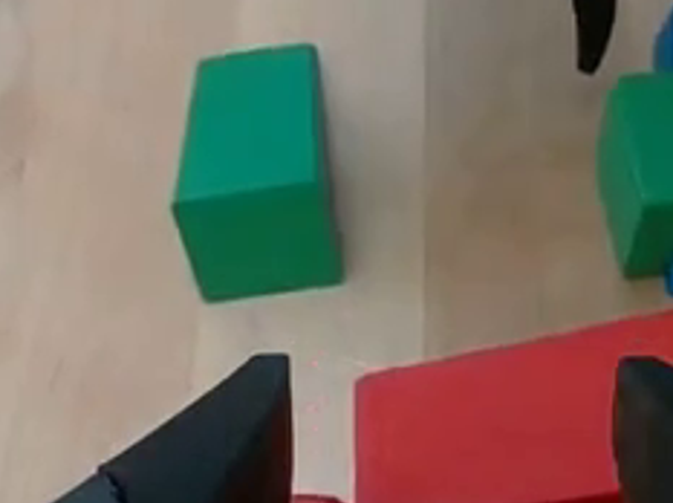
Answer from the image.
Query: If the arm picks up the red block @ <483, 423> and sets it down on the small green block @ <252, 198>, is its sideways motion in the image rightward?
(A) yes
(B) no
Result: B
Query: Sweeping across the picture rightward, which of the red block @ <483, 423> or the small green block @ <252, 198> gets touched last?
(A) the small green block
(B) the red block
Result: B
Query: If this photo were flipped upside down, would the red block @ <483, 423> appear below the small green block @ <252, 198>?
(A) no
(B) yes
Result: A
